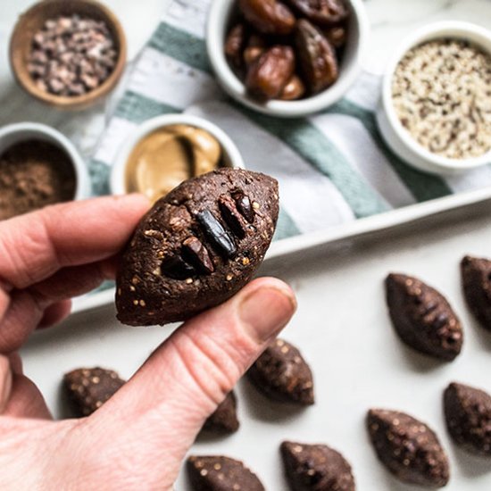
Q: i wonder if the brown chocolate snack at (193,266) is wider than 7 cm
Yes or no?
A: No
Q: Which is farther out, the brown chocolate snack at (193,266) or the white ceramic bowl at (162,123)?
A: The white ceramic bowl
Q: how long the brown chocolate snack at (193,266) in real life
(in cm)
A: Roughly 6.5 cm
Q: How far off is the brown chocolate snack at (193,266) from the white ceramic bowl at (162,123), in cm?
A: Roughly 14.0 cm
